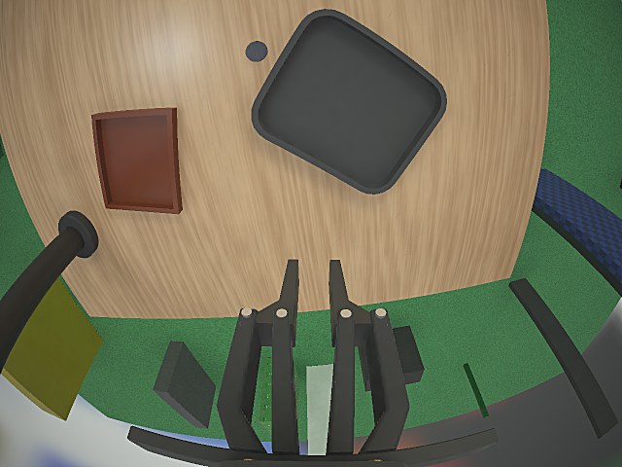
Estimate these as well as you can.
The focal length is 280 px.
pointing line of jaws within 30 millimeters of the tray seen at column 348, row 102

No.

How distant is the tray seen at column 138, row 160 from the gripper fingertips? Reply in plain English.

The distance separating the tray seen at column 138, row 160 from the fingertips is 317 millimeters.

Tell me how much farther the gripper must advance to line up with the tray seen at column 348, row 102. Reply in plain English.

The remaining forward travel before the fingers are even with the tray seen at column 348, row 102 is 219 millimeters.

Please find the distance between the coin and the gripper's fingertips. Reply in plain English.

Straight-line range from the fingertips to the coin: 261 millimeters.

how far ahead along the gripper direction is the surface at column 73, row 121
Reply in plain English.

The fingertips would draw even with the surface at column 73, row 121 after a forward move of 208 millimeters.

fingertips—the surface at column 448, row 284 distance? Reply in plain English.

Distance from the fingertips to the surface at column 448, row 284: 402 millimeters.

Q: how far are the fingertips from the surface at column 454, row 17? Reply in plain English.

Distance from the fingertips to the surface at column 454, row 17: 347 millimeters.

